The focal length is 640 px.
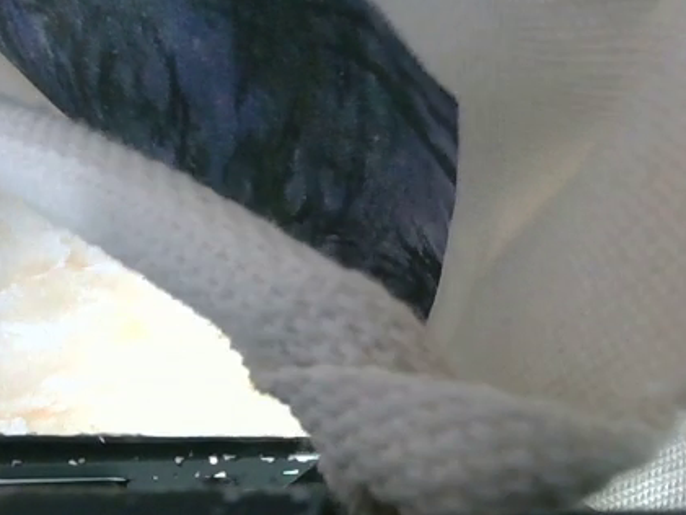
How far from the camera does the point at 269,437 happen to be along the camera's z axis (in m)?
0.296

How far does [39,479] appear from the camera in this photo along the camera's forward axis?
9.81 inches

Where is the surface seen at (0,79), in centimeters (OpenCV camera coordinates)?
(-10.1, -5.3, 20.7)

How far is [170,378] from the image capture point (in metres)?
0.263

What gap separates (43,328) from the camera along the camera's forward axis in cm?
23.5

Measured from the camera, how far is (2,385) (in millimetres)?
234

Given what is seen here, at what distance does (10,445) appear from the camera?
0.795 ft

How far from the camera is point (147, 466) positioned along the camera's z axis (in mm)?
270

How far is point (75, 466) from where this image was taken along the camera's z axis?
0.255 m

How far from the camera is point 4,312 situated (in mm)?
227

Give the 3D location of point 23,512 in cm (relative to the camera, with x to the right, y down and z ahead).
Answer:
(-1.7, 1.4, 3.5)
